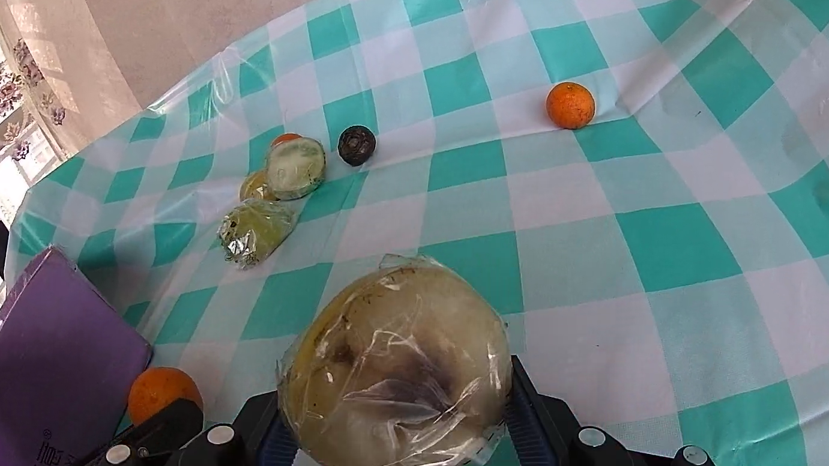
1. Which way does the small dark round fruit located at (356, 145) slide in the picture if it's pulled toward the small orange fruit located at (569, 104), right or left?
right
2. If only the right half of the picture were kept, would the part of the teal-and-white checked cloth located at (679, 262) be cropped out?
no
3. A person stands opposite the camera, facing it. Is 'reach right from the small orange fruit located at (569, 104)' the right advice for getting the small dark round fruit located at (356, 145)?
yes
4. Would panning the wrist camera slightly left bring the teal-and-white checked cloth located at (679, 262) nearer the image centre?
no
